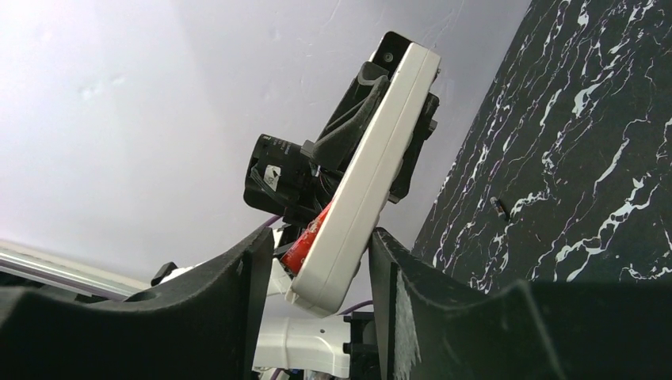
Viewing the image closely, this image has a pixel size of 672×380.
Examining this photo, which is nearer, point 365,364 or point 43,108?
point 365,364

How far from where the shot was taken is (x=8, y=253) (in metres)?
0.708

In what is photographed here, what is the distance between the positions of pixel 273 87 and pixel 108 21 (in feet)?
1.039

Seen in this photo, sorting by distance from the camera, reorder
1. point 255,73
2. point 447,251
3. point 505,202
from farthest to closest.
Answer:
point 255,73 → point 447,251 → point 505,202

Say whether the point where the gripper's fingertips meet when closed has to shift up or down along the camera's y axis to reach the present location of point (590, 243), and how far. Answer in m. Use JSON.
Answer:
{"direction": "down", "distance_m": 0.032}

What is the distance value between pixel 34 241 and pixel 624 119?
1.031 metres

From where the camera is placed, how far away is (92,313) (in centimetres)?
4.2

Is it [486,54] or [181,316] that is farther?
[486,54]

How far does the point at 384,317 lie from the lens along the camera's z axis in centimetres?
10.2

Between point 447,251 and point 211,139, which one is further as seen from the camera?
point 211,139

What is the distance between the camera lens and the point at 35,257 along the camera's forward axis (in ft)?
2.387

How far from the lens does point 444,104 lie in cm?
68.0

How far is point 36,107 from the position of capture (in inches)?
25.79

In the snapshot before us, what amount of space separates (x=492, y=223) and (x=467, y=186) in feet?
0.388

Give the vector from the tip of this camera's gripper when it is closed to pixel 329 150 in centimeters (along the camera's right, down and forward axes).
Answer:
(0.3, -4.5, 7.3)

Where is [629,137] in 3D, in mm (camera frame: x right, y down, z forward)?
(289, -55, 335)

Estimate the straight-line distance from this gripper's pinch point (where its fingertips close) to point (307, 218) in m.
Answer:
0.193

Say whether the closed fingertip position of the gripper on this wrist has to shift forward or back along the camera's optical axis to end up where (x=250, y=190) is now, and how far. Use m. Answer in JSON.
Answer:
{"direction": "forward", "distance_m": 0.182}

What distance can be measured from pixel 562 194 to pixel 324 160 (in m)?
0.313

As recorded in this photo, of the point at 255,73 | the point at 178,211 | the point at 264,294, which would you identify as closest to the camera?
the point at 264,294

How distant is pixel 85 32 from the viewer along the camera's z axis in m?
0.623

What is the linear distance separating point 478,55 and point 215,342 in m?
0.718

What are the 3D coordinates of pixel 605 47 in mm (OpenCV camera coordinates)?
(324, -177, 410)

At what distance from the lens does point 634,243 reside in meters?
0.294

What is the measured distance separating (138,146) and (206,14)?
0.289 metres

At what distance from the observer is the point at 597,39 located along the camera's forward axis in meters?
0.426

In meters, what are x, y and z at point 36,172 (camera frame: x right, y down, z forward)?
(-0.607, -0.043, 0.688)
